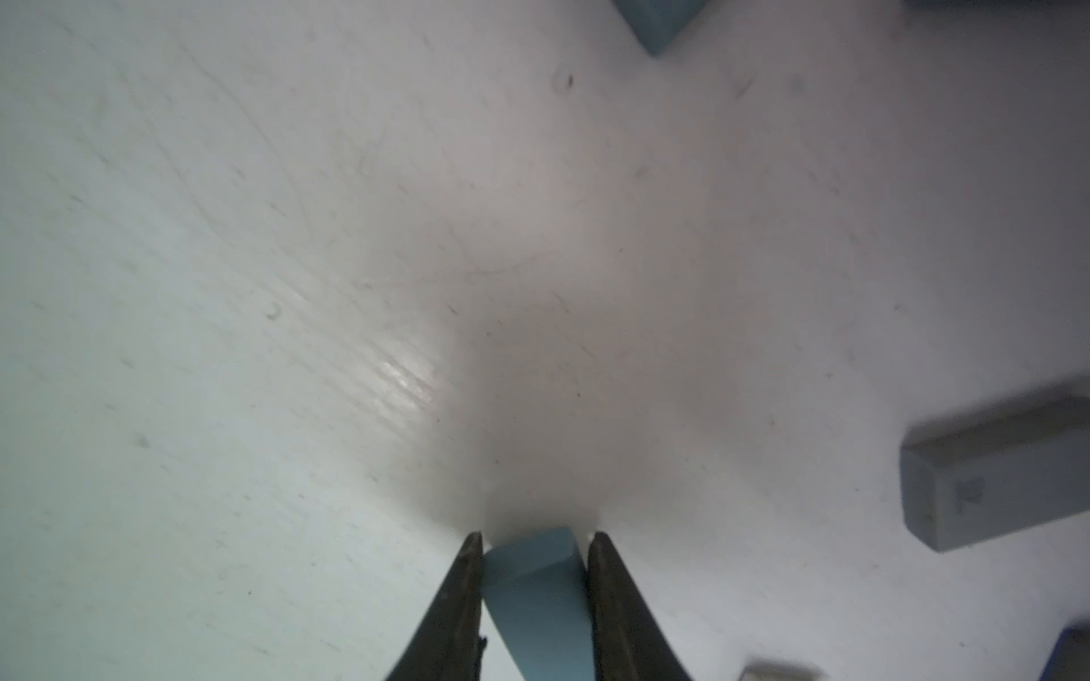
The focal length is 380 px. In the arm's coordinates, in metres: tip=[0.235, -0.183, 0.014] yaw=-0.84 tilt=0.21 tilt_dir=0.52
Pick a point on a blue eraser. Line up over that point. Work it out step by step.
Blue eraser: pixel (535, 588)
Where the gripper would land: (540, 551)
Gap right in the image ~ -0.002 m
Gap up in the image ~ -0.002 m
Image right, in the arm's axes = (cos(yaw), sin(yaw)) = (cos(-0.84), sin(-0.84)) = (0.667, -0.745)
Image up, in the arm's axes = (-sin(yaw), cos(yaw)) = (0.745, 0.667)
Move = gap right * image right + gap up * image up = -0.002 * (0.667, -0.745) + (-0.002) * (0.745, 0.667) = (-0.003, 0.000) m
Target = tip + move = (0.235, -0.183) + (-0.003, 0.000) = (0.232, -0.183) m
Length of the move = sqrt((-0.003)**2 + 0.000**2) = 0.003 m
Lined up before the move (within 0.02 m)? 0.003 < 0.02, so yes
